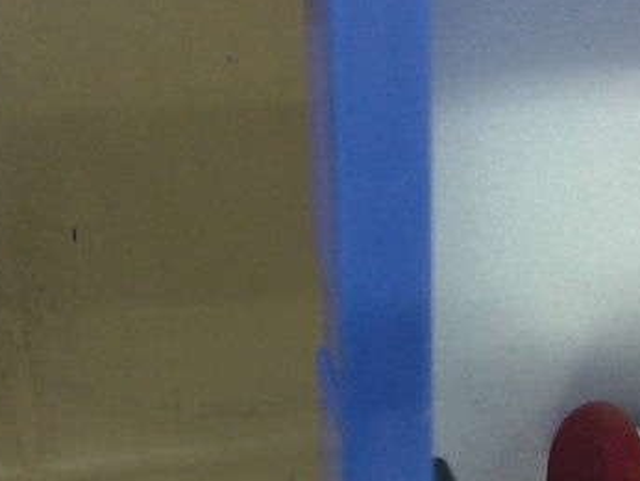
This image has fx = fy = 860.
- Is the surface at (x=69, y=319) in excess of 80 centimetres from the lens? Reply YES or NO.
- NO
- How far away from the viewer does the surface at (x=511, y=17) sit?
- I'd say 20.2 centimetres.
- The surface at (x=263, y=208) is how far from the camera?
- Around 38.4 centimetres.
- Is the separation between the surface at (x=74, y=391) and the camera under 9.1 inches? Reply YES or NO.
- NO
